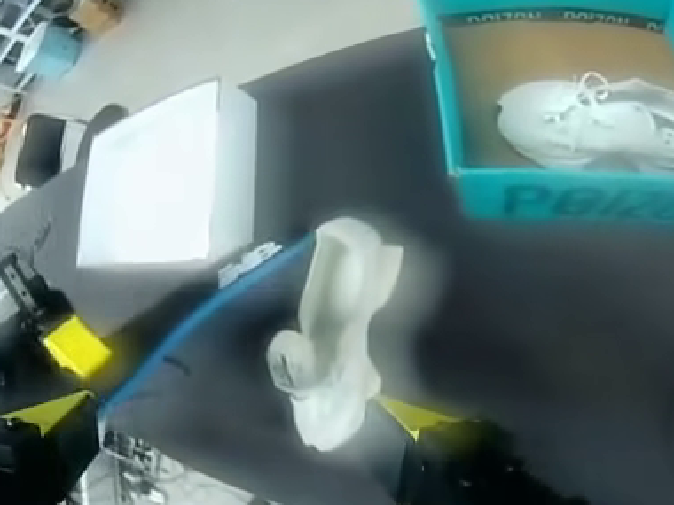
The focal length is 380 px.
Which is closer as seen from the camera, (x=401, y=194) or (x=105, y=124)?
(x=401, y=194)

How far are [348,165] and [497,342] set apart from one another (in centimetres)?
30.3

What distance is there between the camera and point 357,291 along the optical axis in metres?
0.41

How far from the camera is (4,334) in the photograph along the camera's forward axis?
18.5 centimetres

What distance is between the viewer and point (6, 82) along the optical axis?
2918 millimetres

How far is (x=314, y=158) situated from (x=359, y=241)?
0.19 m

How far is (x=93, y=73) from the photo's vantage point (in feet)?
7.77

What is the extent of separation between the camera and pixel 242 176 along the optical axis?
547 millimetres

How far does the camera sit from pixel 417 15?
131.4 centimetres

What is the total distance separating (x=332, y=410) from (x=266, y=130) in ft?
1.42

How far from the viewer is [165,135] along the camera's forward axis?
545 millimetres

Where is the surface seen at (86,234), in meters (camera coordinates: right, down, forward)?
(-0.489, -0.039, 0.618)

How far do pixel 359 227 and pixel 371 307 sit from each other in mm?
95

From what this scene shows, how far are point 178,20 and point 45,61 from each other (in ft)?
5.46

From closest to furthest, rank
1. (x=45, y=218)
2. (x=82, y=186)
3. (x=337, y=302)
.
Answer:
(x=337, y=302)
(x=82, y=186)
(x=45, y=218)

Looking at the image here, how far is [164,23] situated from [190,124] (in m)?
2.22

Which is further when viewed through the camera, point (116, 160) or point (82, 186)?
point (82, 186)

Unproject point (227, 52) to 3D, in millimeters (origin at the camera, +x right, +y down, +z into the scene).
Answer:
(-512, -1065, 1714)

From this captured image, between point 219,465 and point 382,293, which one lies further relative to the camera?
point 219,465

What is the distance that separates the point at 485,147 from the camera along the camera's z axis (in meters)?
0.43

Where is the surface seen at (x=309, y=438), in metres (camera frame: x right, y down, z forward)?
(-0.024, 0.234, 0.434)

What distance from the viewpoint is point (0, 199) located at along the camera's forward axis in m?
2.99

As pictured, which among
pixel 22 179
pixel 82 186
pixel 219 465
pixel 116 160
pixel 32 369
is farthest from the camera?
pixel 22 179
